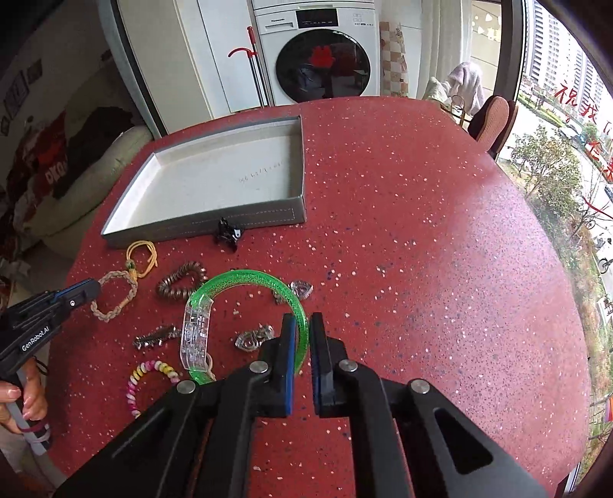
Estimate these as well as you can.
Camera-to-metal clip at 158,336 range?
19 centimetres
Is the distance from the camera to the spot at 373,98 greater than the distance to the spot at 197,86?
No
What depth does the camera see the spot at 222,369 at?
18 centimetres
